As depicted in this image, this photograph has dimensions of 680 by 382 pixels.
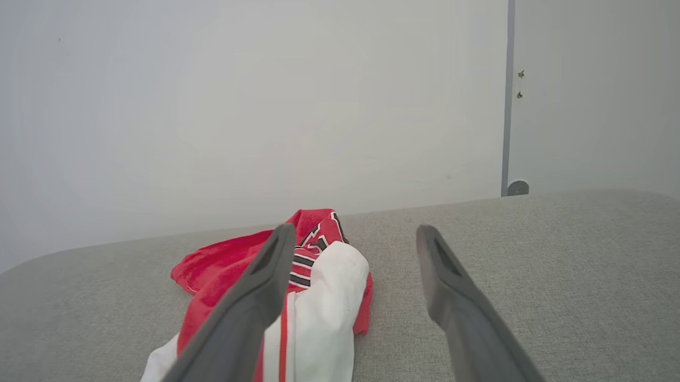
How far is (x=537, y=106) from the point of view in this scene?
1.893 ft

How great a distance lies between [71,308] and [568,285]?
53.3 centimetres

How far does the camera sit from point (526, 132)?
0.60 meters

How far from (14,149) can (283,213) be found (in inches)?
25.38

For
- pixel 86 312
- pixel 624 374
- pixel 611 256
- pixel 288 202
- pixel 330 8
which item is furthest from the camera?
pixel 288 202

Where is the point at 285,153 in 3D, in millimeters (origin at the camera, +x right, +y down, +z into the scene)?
(-107, -76, 623)

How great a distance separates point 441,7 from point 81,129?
2.453 ft

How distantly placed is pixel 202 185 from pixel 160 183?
10.0 centimetres

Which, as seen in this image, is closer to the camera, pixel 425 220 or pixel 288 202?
pixel 425 220

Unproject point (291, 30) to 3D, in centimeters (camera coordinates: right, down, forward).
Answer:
(-8.1, -27.1, 53.3)

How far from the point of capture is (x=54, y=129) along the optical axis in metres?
0.68

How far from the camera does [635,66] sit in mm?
526

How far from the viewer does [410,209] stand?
43.1 centimetres

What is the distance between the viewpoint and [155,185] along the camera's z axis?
698 millimetres

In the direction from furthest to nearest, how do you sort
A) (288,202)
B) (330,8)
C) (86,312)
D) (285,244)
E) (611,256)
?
(288,202) → (330,8) → (86,312) → (611,256) → (285,244)

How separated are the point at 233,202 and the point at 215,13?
0.36 meters

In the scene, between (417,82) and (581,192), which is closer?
(581,192)

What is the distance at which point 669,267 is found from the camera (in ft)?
0.80

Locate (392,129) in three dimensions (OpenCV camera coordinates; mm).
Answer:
(99, -116, 573)

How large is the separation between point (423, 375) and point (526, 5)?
0.60 m

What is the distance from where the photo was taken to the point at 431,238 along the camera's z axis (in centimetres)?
10.0

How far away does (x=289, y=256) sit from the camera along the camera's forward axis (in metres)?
0.10

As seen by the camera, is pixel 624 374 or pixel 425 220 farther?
pixel 425 220
